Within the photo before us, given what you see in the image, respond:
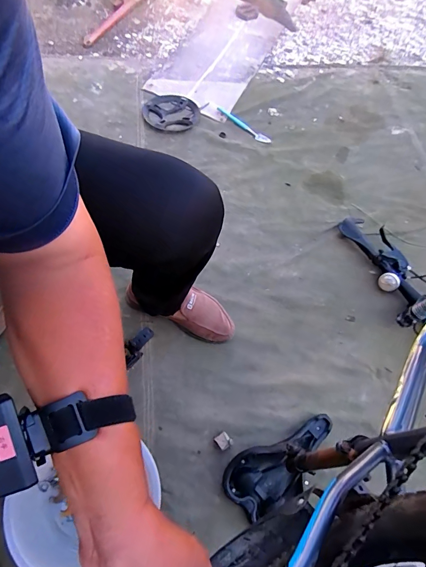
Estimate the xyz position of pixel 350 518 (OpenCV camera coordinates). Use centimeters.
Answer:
(15.1, 26.1, 39.9)

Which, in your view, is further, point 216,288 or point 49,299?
point 216,288

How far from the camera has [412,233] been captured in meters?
1.033

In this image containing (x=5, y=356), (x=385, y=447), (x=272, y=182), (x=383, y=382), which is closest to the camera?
(x=385, y=447)

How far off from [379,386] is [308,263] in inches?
13.15

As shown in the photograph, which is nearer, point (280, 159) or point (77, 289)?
point (77, 289)

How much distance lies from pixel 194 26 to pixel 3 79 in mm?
1555

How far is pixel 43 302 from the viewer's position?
0.862 feet

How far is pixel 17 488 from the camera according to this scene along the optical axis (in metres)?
0.246

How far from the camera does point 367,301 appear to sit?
92.3 centimetres

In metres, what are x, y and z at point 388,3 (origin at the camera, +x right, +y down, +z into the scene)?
(0.745, -1.199, 1.645)

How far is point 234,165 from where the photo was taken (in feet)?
3.598

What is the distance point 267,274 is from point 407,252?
0.404 meters

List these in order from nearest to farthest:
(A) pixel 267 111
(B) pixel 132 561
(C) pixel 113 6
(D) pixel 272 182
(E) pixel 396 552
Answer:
(B) pixel 132 561
(E) pixel 396 552
(D) pixel 272 182
(A) pixel 267 111
(C) pixel 113 6

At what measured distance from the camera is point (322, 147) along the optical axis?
117.1 cm

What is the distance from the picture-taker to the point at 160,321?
817 mm

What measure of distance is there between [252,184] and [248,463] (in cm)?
73.6

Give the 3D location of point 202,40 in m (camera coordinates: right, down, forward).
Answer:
(-0.047, -0.921, 1.384)

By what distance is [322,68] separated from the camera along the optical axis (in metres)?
1.385

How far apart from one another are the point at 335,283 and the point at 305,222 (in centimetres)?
19.4

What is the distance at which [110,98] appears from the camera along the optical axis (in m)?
1.144

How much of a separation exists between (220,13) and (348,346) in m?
1.432

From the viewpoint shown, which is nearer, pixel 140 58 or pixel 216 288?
pixel 216 288
